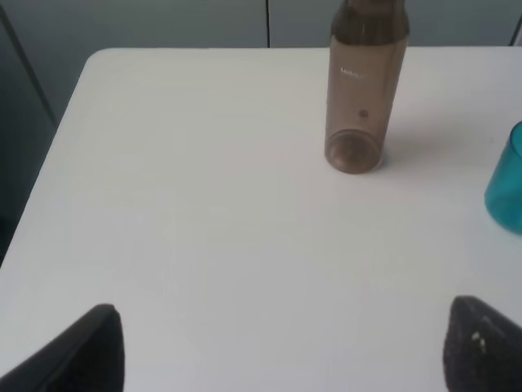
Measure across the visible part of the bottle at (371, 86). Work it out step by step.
Physical size ≈ 6.1 cm
Opposite edges: (328, 84), (396, 88)
Size in the image = √((396 − 328)² + (88 − 84)²) = 68 px
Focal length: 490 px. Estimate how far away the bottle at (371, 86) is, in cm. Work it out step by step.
Distance = focal length × physical size / size in the image = 490 × 6.1 / 68 = 44.0 cm
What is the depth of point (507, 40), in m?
0.76
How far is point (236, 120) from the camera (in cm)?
57.5
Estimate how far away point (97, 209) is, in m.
0.49
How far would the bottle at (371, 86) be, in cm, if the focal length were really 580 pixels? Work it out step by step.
Distance = focal length × physical size / size in the image = 580 × 6.1 / 68 = 52.0 cm
